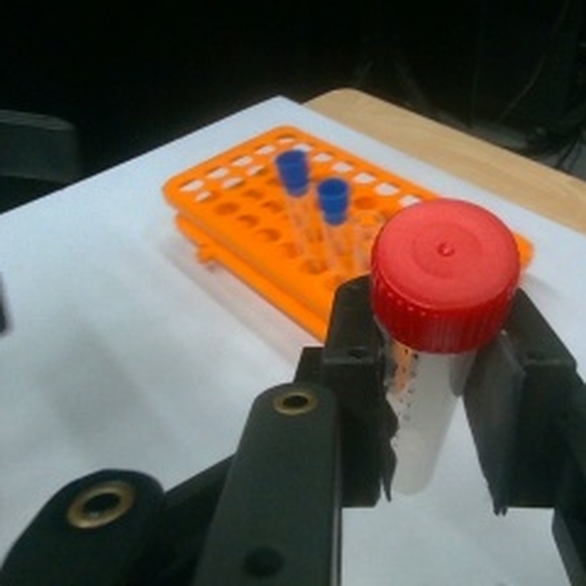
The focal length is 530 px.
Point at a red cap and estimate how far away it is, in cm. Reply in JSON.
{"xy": [443, 262], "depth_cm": 6.5}
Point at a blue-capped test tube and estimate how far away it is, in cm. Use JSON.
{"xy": [333, 189], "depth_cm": 25.3}
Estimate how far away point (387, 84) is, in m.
1.563
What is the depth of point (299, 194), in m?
0.270
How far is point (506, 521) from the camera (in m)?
0.251
